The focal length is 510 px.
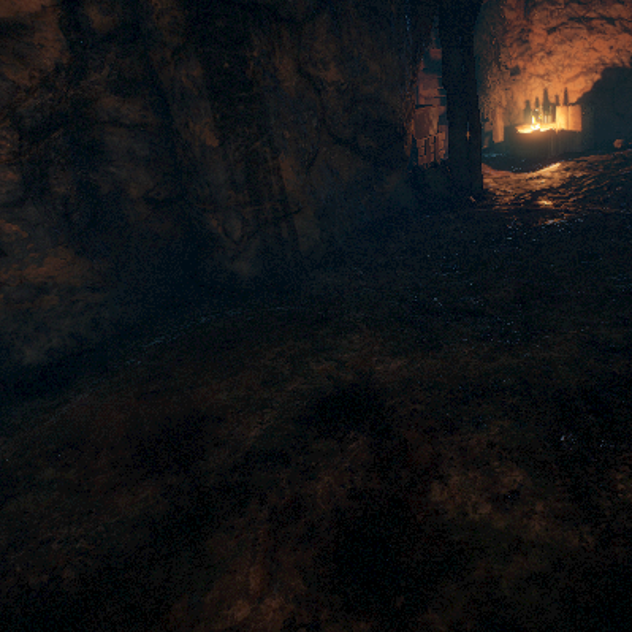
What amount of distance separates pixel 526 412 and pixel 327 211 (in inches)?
174

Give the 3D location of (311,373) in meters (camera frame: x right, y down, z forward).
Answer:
(-0.02, 0.47, 4.45)

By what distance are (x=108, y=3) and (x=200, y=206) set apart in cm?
256

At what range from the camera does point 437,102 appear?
45.2ft

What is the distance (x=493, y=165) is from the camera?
11477 mm

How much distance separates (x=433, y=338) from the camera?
472 centimetres

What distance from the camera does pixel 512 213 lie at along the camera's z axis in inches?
305

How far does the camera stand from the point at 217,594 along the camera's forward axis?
281cm

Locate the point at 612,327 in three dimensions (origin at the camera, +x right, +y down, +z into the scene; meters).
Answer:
(2.60, 0.09, 4.28)

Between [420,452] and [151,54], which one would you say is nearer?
[420,452]

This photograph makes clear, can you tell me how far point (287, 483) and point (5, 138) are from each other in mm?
4821

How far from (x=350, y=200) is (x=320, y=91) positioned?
5.79ft

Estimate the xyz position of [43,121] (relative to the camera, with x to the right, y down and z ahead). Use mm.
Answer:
(-3069, -2233, 5810)

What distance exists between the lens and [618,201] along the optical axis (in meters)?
7.66

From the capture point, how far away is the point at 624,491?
2.80m

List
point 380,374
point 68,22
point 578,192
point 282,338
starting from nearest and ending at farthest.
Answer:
point 380,374 < point 282,338 < point 68,22 < point 578,192

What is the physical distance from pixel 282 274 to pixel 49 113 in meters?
3.31

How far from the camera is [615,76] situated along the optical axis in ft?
35.0

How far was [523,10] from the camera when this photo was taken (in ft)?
36.7

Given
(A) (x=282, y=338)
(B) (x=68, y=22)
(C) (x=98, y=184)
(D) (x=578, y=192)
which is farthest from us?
(D) (x=578, y=192)

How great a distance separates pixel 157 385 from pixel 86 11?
4452mm

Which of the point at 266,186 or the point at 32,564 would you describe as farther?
the point at 266,186

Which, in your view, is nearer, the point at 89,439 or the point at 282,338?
the point at 89,439
